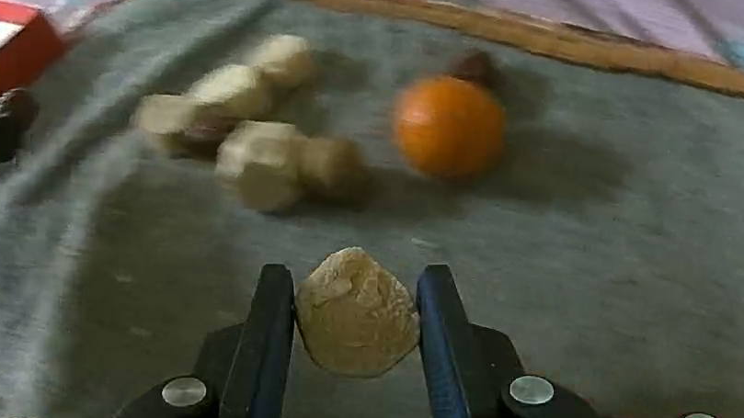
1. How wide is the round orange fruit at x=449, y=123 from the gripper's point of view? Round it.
Probably around 4 cm.
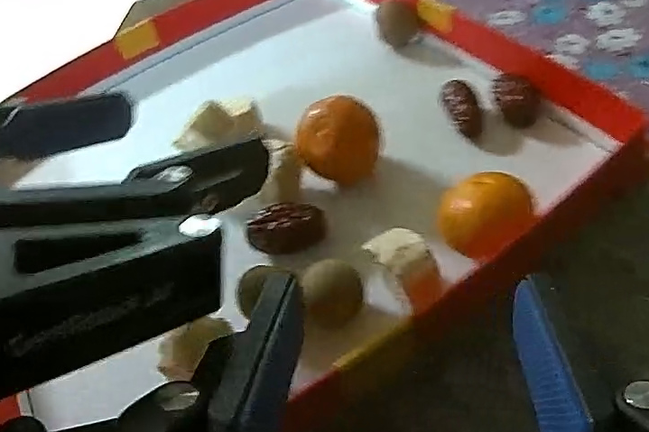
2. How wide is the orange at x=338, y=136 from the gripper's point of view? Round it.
Probably around 3 cm.
